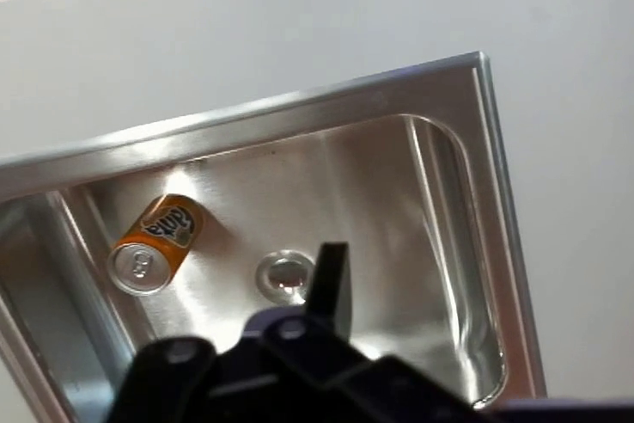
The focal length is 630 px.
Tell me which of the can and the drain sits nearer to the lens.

The can

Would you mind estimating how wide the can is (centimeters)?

~5.6cm

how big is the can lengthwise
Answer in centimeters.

~10.9cm

